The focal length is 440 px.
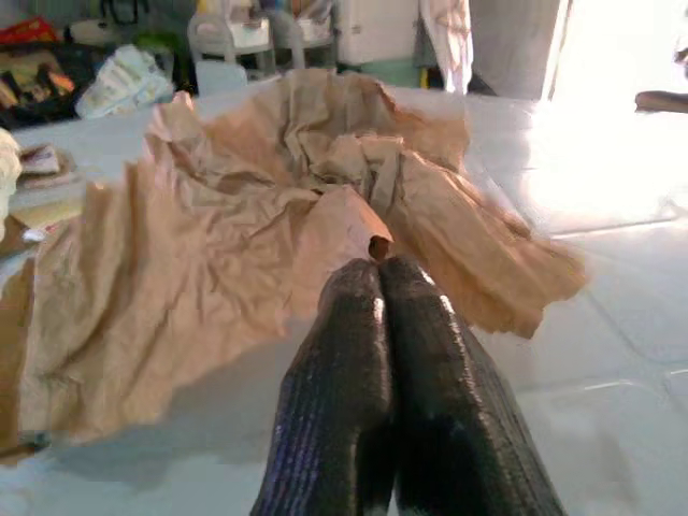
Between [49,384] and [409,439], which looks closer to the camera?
[409,439]

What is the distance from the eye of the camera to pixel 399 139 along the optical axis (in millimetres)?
155

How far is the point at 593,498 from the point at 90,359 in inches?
6.21

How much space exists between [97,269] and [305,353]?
0.343 ft

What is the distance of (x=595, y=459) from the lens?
0.141 metres

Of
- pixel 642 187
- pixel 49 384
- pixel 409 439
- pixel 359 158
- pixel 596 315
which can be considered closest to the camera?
pixel 409 439

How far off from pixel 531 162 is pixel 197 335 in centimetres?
35.0

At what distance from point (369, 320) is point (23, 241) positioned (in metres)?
0.285

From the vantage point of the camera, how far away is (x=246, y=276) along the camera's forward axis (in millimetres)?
139

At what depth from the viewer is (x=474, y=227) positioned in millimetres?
128

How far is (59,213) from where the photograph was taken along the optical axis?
0.293 meters

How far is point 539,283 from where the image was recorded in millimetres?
129

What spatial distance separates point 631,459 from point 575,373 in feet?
0.117

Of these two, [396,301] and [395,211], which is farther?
[395,211]

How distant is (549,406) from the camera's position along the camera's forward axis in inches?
6.19

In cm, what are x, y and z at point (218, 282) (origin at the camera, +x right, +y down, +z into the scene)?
(-4.0, 1.0, 13.9)

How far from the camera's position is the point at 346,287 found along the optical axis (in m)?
0.075

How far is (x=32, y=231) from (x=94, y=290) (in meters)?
0.179

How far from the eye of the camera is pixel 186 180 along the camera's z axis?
0.155 m

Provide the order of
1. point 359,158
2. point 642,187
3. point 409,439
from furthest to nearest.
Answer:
point 642,187
point 359,158
point 409,439

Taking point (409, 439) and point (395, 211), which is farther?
point (395, 211)

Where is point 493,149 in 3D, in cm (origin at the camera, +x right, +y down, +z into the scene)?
(14.7, -9.9, 42.6)

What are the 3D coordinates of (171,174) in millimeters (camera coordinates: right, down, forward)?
(-62, -27, 156)
